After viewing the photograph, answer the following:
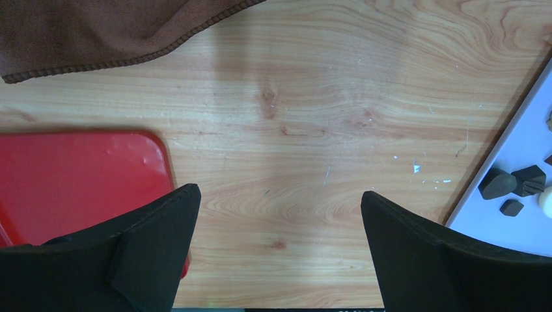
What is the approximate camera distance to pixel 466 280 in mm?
64

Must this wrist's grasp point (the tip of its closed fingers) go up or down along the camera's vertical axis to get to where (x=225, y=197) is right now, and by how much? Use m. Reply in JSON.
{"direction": "down", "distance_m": 0.021}

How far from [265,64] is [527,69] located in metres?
0.234

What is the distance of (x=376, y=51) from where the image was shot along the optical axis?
234 millimetres

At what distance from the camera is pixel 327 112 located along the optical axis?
0.256m

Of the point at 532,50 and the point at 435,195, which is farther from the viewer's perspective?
the point at 435,195

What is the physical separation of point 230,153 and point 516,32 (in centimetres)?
26.9

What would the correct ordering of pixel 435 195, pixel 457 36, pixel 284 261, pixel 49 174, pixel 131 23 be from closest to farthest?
pixel 131 23
pixel 457 36
pixel 49 174
pixel 435 195
pixel 284 261

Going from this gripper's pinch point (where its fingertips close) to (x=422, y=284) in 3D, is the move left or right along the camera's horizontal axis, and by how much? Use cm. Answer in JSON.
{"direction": "right", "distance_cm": 4.4}

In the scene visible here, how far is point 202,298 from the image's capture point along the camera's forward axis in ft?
1.190

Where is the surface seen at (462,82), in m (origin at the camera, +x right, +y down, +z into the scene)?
(0.164, -0.069, 0.251)

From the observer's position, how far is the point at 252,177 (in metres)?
0.284

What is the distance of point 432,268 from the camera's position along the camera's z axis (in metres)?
0.079

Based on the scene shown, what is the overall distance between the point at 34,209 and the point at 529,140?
1.659 ft

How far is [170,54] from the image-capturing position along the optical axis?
0.744 ft

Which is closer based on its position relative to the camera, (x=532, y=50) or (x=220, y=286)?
(x=532, y=50)

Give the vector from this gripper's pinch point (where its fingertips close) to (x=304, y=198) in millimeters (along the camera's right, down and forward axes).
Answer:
(26, 24, 150)

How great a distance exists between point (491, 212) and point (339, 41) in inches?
10.47

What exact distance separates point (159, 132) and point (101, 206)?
10.7cm

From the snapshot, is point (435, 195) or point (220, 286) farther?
point (220, 286)

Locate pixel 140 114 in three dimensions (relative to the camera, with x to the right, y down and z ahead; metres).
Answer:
(-0.124, -0.039, 0.248)

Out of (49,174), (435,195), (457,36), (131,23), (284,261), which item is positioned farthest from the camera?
(284,261)

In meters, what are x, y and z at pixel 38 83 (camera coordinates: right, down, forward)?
(-0.202, -0.063, 0.231)

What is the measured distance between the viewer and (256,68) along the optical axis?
0.235 metres

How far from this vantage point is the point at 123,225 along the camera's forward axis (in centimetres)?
8.9

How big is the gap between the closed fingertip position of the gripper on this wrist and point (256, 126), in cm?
12.2

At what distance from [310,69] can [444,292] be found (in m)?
0.200
